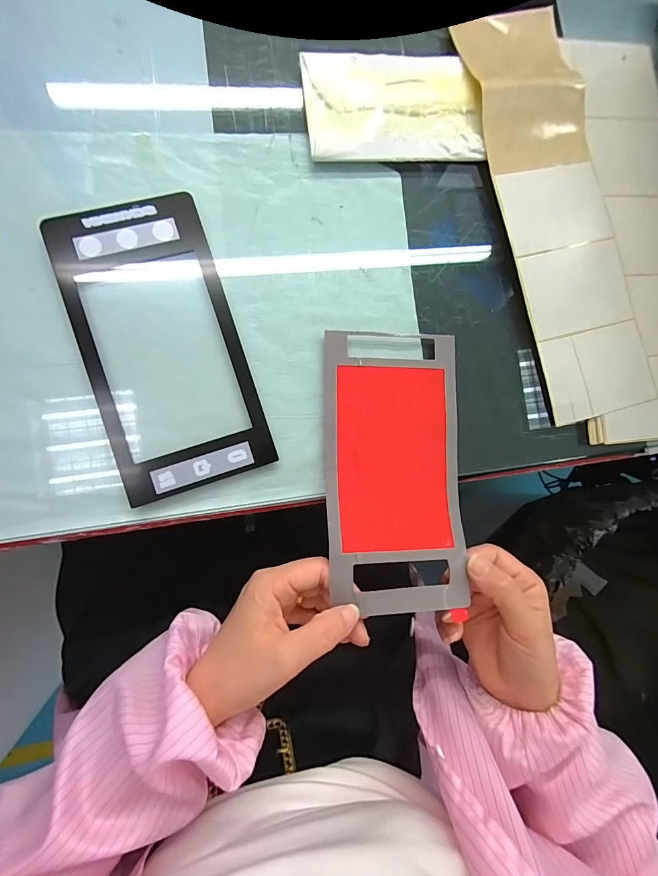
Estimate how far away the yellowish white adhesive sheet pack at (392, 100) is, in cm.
29.4
